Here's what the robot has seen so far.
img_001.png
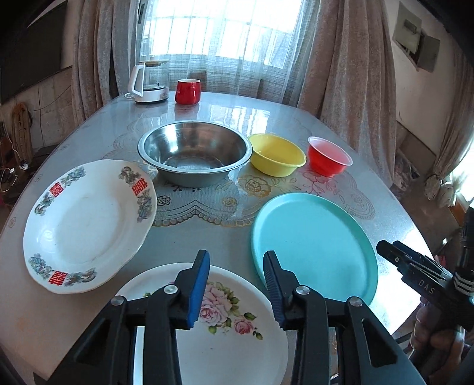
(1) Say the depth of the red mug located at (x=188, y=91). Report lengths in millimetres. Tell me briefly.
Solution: Estimated at 495 mm.
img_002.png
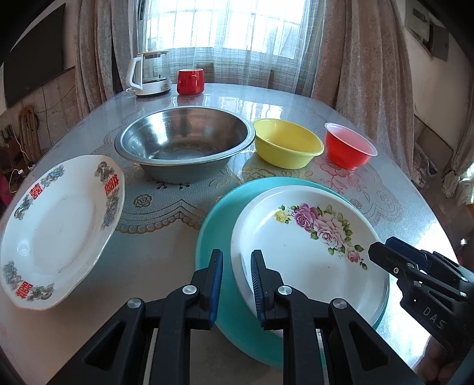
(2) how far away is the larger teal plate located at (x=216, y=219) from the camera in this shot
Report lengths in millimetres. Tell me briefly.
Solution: 161 mm, roughly.
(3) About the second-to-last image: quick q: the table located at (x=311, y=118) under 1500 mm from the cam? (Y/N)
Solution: Y
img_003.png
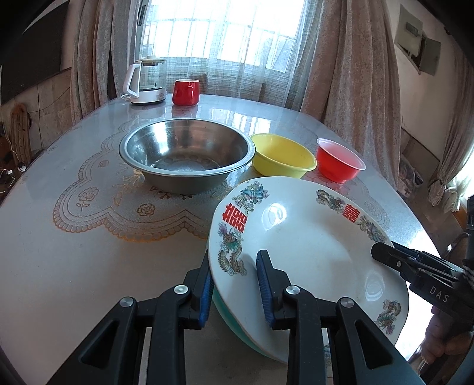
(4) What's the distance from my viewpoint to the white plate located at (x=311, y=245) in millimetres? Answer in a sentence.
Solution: It's 168 mm away.
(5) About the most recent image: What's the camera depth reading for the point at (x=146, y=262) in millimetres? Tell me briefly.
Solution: Roughly 144 mm from the viewpoint.
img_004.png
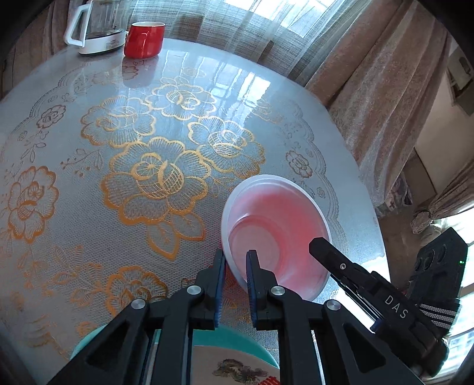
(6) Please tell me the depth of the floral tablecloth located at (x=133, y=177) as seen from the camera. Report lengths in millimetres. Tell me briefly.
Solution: About 161 mm.
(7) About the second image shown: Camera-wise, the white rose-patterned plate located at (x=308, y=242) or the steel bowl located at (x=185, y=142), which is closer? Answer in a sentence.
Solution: The white rose-patterned plate is closer.
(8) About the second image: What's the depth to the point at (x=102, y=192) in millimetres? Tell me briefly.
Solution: 153 mm from the camera.
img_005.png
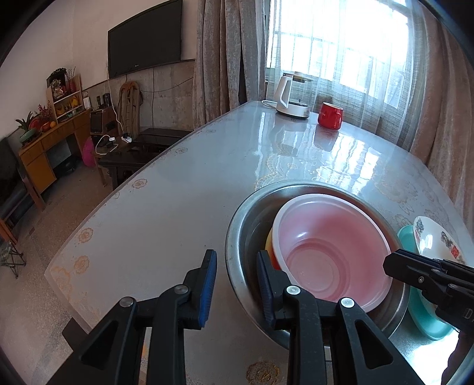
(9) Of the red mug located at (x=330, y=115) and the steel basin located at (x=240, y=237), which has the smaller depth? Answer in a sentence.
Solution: That's the steel basin.
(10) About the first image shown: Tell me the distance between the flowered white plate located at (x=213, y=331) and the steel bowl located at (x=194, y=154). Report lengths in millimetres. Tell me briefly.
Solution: roughly 279 mm
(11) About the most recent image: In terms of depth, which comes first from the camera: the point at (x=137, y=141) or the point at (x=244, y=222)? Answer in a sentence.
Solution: I'd say the point at (x=244, y=222).
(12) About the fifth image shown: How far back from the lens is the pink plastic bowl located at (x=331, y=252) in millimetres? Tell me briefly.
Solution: Looks like 167 mm.
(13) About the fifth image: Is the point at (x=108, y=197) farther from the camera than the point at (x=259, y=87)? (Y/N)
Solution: N
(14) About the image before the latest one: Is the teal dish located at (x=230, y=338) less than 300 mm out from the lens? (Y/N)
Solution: Y
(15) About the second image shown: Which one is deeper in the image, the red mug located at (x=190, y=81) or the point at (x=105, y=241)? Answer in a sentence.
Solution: The farther one is the red mug located at (x=190, y=81).
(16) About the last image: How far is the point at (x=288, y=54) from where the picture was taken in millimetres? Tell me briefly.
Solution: Roughly 792 mm.
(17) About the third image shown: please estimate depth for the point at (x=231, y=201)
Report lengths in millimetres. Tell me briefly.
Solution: Looks like 147 mm.
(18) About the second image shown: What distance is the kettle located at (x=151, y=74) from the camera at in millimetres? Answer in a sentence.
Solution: It's about 738 mm away.
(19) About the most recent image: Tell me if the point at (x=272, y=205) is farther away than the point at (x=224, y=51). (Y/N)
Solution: N
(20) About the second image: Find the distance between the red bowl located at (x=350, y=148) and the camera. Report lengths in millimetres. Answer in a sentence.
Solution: It's 241 mm away.
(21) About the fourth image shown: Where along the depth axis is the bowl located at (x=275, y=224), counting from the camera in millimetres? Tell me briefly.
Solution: Roughly 188 mm.
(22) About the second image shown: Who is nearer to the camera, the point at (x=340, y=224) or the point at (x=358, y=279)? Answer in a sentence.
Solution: The closer one is the point at (x=358, y=279).
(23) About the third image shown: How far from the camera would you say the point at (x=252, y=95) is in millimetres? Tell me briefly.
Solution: Maybe 943 mm.
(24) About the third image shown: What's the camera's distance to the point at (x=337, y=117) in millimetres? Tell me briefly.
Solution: Close to 805 mm.
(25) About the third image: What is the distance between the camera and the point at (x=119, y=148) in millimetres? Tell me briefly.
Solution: Somewhere near 172 mm.
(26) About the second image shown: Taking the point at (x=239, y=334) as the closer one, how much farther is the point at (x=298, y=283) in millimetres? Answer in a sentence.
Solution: The gap is 37 mm.
